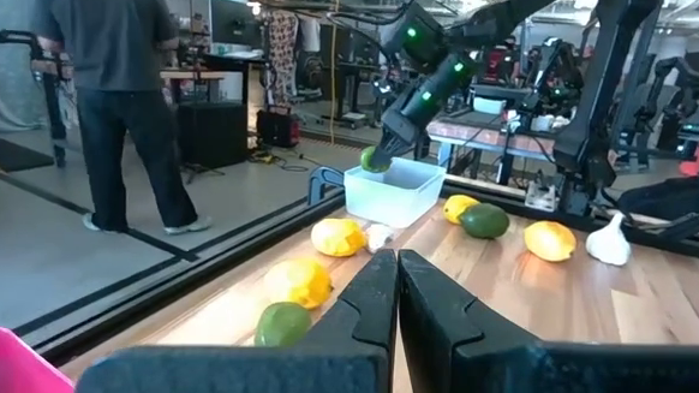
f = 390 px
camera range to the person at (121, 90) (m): 1.88
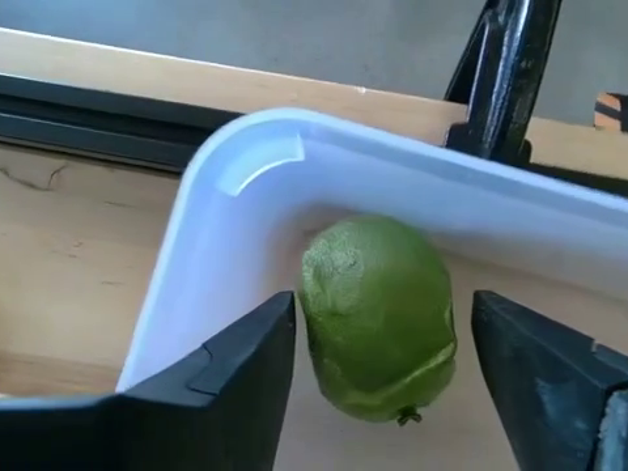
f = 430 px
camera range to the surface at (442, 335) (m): 0.10
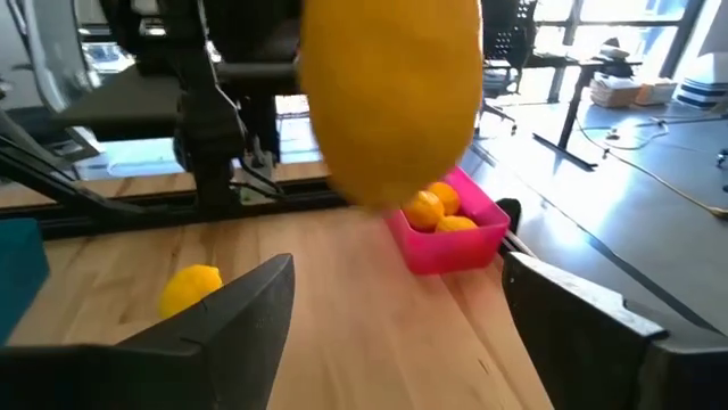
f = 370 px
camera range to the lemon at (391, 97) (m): 0.10
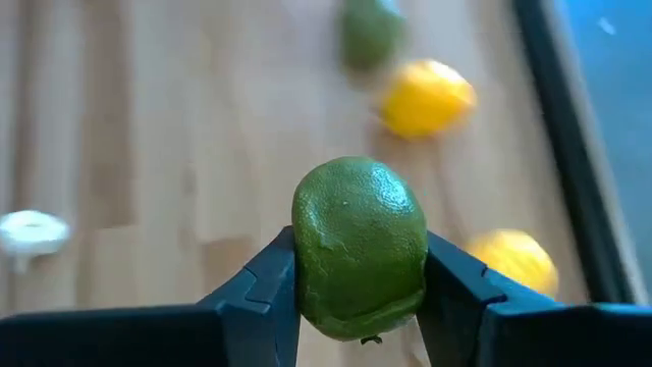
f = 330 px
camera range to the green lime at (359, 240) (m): 0.08
